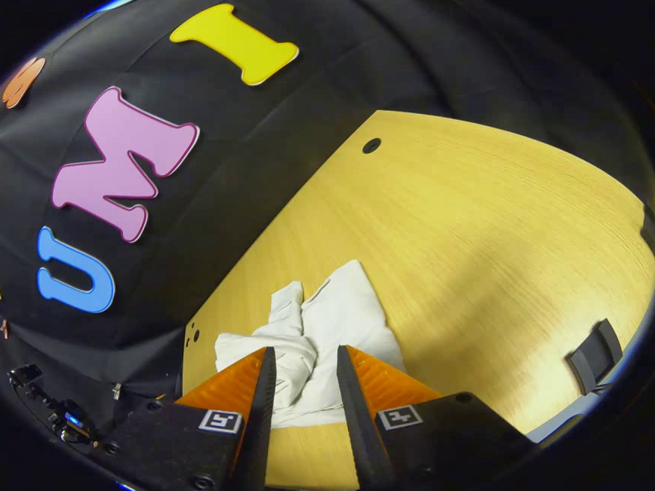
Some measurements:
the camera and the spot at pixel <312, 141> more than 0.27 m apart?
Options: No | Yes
Yes
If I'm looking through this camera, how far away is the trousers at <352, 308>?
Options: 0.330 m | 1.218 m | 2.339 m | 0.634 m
0.330 m
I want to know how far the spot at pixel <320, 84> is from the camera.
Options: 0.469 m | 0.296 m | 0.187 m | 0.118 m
0.469 m
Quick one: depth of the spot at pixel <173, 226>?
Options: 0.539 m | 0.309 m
0.539 m
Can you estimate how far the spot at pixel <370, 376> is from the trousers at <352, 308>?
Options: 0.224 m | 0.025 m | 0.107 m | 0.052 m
0.224 m
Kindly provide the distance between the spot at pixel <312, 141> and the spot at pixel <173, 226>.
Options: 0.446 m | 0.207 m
0.446 m
